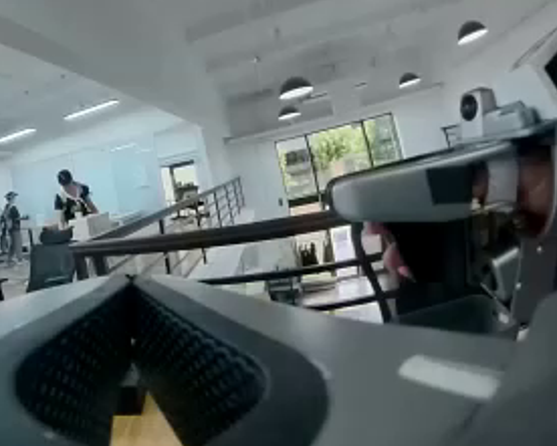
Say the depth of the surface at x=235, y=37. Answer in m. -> Approximately 4.328 m.
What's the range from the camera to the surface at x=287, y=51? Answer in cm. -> Approximately 513.5 cm.
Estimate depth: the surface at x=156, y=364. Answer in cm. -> Approximately 10.1 cm.
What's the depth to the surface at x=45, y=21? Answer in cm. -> Approximately 106.3 cm.
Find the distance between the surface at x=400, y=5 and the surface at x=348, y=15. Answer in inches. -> Approximately 40.6 in.
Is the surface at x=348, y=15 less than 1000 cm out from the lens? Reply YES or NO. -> YES.
